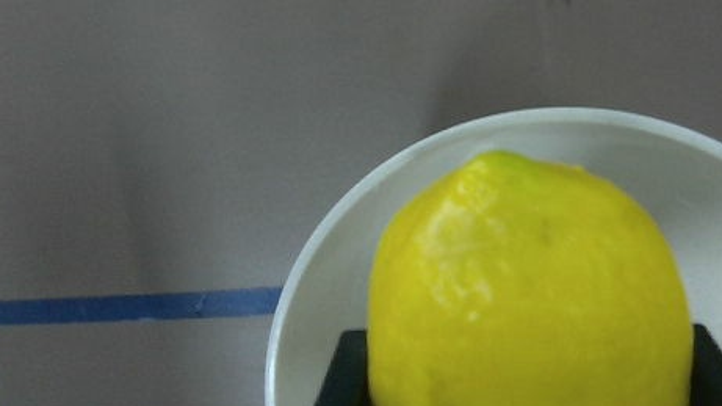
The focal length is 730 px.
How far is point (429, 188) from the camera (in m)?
0.152
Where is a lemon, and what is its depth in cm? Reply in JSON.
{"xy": [531, 336], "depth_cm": 12.1}
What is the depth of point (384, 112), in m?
0.237
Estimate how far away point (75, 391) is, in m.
0.273
